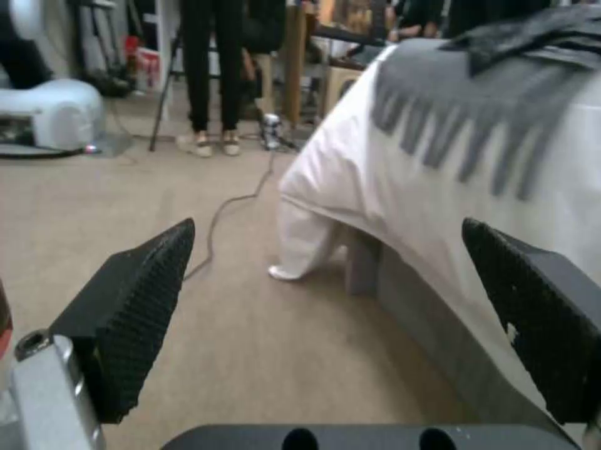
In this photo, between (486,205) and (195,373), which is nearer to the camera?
(486,205)

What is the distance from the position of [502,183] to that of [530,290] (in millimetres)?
274

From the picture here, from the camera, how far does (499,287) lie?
0.323 feet

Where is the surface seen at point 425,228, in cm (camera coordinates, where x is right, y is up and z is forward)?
(16.3, -0.4, 40.8)

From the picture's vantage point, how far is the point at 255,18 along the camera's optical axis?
239.4 cm

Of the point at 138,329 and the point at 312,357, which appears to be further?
the point at 312,357

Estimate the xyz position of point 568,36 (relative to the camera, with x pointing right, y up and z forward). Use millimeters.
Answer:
(259, 138, 298)

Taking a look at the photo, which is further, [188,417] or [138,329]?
[188,417]

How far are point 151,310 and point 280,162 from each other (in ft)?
5.96

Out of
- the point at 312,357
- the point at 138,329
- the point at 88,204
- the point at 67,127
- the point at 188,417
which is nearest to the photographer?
the point at 138,329

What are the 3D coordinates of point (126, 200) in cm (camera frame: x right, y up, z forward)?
(-73.0, 7.4, 125.3)

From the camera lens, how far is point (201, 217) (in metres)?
1.20

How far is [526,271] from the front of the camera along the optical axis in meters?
0.09

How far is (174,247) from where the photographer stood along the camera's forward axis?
104 millimetres

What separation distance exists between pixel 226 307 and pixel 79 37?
8.714 feet

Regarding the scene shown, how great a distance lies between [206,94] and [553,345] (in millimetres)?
1928

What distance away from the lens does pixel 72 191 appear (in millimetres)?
1256

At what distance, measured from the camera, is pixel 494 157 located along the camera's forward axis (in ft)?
1.06

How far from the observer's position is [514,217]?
0.30 meters

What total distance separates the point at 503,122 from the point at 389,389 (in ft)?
1.58

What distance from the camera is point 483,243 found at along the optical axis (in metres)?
0.11

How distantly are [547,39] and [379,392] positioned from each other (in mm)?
536

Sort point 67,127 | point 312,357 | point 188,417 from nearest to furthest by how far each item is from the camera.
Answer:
point 188,417 < point 312,357 < point 67,127
